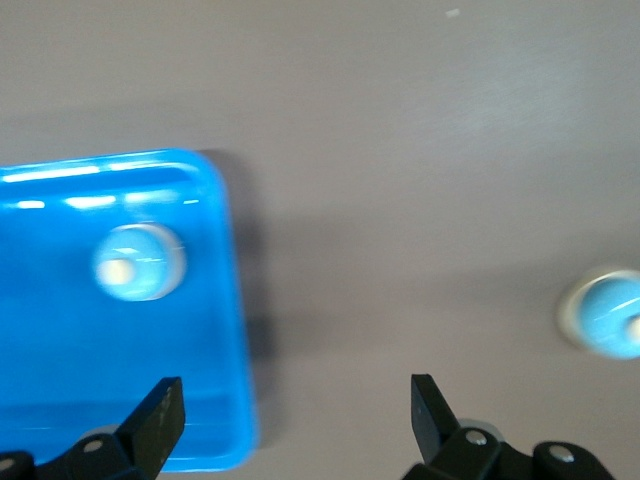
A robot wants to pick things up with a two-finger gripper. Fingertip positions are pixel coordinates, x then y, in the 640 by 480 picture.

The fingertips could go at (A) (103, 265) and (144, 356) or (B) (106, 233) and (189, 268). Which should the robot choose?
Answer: B

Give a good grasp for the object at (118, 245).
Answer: [[125, 212], [167, 308]]

